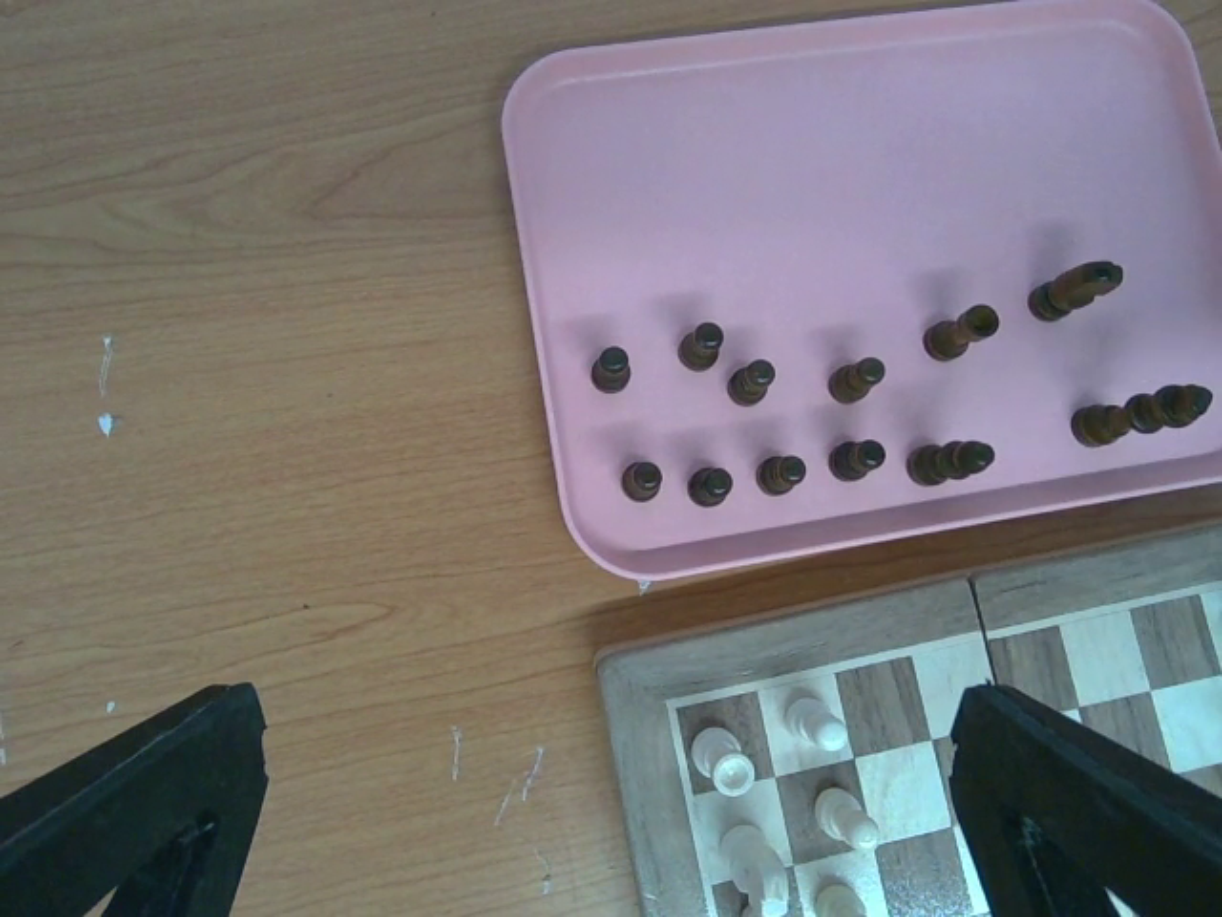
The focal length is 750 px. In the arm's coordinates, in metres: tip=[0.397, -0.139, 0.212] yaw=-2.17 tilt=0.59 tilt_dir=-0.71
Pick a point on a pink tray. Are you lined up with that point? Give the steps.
Pink tray: at (816, 190)
Where the gripper would land: (572, 631)
Error right in the picture ~ 0.103 m
Error up in the picture ~ 0.184 m
Picture right, in the arm's axes = (cos(yaw), sin(yaw)) = (cos(-2.17), sin(-2.17)) = (-0.564, -0.826)
Picture up, in the arm's axes = (-sin(yaw), cos(yaw)) = (0.826, -0.564)
Move = error right * picture right + error up * picture up = 0.103 * (-0.564, -0.826) + 0.184 * (0.826, -0.564) = (0.094, -0.189) m
New position = tip + move = (0.397, -0.139) + (0.094, -0.189) = (0.491, -0.328) m
Length of the move = sqrt(0.094**2 + (-0.189)**2) = 0.211 m
Lined up (within 0.02 m)? 0.211 >= 0.02, so no
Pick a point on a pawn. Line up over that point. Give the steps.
Pawn: at (1058, 297)
Where the gripper would land: (572, 631)
Error right in the picture ~ 0.196 m
Error up in the picture ~ 0.133 m
Picture right, in the arm's axes = (cos(yaw), sin(yaw)) = (cos(-2.17), sin(-2.17)) = (-0.564, -0.826)
Picture up, in the arm's axes = (-sin(yaw), cos(yaw)) = (0.826, -0.564)
Move = error right * picture right + error up * picture up = 0.196 * (-0.564, -0.826) + 0.133 * (0.826, -0.564) = (-0.001, -0.237) m
New position = tip + move = (0.397, -0.139) + (-0.001, -0.237) = (0.396, -0.376) m
Length of the move = sqrt((-0.001)**2 + (-0.237)**2) = 0.237 m
Already lined up (within 0.02 m)? 0.237 >= 0.02, so no
